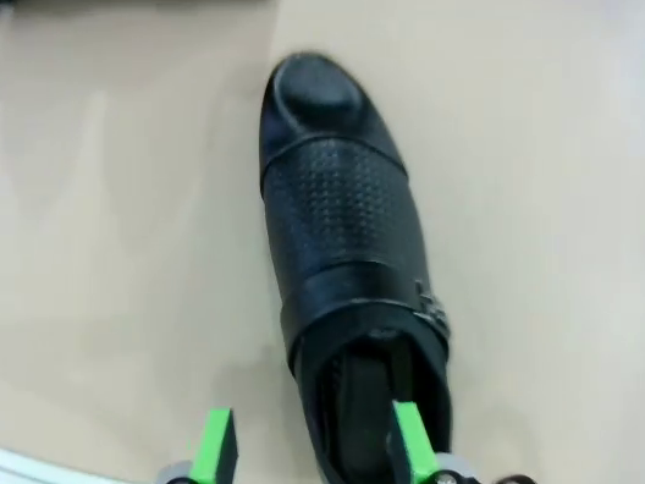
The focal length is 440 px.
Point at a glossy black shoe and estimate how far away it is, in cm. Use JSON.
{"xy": [363, 323], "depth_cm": 18.2}
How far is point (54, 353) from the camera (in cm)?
27.0
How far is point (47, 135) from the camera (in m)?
0.26
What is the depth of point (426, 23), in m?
0.26
